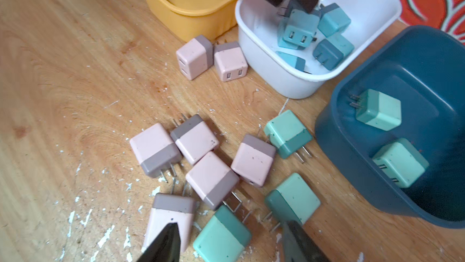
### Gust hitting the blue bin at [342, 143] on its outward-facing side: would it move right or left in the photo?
left

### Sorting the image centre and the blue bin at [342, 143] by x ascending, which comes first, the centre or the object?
the centre

